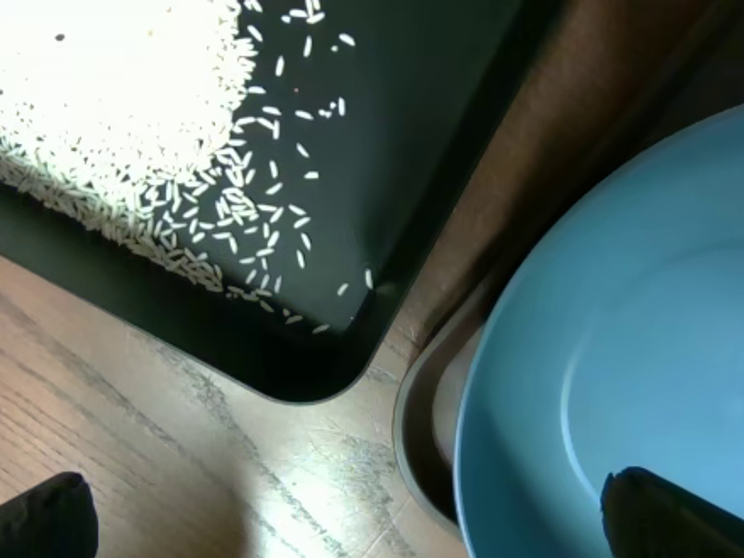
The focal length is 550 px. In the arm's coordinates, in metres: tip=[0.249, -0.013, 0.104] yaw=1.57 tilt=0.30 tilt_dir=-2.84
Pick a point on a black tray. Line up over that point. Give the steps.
Black tray: pixel (429, 75)
Where the gripper would land: (364, 370)
Offset right in the image ≈ 0.018 m
Offset up in the image ≈ 0.095 m
Image right, in the arm's axes = (cos(yaw), sin(yaw)) = (cos(1.57), sin(1.57)) = (0.001, 1.000)
Image up, in the arm's axes = (-sin(yaw), cos(yaw)) = (-1.000, 0.001)
Move = offset right · image right + offset up · image up = 0.018 · (0.001, 1.000) + 0.095 · (-1.000, 0.001) = (-0.095, 0.018) m
New position = tip + move = (0.249, -0.013) + (-0.095, 0.018) = (0.154, 0.005) m
Distance to move = √((-0.095)² + 0.018²) = 0.097 m
Lined up before the move (within 0.02 m)? 0.097 ≥ 0.02, so no
